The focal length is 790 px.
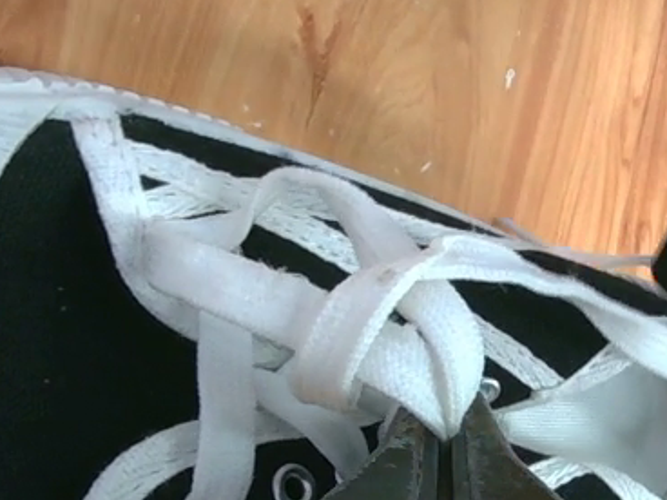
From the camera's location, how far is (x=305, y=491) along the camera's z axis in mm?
133

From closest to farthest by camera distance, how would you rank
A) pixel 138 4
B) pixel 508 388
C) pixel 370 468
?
pixel 370 468
pixel 508 388
pixel 138 4

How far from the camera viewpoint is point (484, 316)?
0.157 meters

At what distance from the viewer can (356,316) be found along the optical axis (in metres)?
0.109

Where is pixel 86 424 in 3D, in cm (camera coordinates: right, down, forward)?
(-3.9, 2.8, 13.1)

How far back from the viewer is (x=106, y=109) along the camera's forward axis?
139 mm

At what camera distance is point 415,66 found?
0.739 ft

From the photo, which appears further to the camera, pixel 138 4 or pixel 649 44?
pixel 649 44

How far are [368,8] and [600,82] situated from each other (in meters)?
0.100

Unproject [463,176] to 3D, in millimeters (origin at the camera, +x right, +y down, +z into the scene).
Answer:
(39, -22, 232)

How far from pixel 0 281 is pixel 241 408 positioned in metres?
0.042

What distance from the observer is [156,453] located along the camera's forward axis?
0.434ft

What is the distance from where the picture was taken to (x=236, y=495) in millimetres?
131

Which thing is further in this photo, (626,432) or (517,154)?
(517,154)

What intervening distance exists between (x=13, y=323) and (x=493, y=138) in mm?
155

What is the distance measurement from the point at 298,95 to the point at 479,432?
0.115 metres

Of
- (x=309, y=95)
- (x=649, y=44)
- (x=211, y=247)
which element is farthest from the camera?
(x=649, y=44)

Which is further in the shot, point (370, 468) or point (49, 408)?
point (49, 408)

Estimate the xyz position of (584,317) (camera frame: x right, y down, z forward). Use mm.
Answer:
(54, 14, 162)

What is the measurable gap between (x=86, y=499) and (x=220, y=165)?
60 mm

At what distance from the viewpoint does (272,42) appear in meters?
0.200

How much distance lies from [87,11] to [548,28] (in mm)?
148

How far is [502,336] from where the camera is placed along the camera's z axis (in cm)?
15.6
